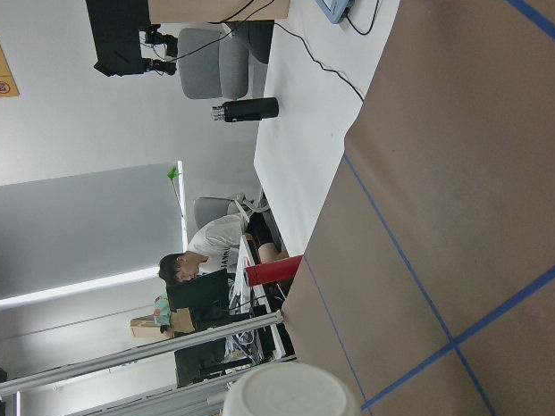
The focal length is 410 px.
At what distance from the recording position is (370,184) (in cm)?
75.3

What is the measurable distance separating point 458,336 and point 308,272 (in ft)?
1.83

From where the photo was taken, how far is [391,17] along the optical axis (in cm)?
77.7

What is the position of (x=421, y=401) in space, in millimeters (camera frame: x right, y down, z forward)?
(251, 338, 724)

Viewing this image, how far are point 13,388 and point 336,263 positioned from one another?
1.01 metres

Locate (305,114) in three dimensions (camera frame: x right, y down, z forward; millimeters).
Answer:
(82, -278, 1226)

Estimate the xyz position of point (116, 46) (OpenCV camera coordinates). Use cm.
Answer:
(-44.2, -44.3, 113.0)

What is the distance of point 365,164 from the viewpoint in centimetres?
75.2

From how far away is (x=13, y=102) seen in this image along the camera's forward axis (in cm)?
254.9

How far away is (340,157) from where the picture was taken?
106.8cm

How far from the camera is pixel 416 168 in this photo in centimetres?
62.3

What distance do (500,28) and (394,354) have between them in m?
0.58

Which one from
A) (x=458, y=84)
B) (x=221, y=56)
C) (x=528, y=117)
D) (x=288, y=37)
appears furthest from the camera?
(x=221, y=56)

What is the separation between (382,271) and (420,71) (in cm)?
36.6

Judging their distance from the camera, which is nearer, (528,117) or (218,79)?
(528,117)

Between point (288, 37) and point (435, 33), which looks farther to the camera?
point (288, 37)

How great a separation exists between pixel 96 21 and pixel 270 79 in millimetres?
590

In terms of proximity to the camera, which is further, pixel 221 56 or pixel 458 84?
pixel 221 56

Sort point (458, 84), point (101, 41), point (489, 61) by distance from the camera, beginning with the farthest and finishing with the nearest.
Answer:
point (101, 41)
point (458, 84)
point (489, 61)

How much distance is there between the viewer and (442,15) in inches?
20.45

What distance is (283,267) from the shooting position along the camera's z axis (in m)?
1.33

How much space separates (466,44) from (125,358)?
1228 millimetres

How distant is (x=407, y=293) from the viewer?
70.6cm
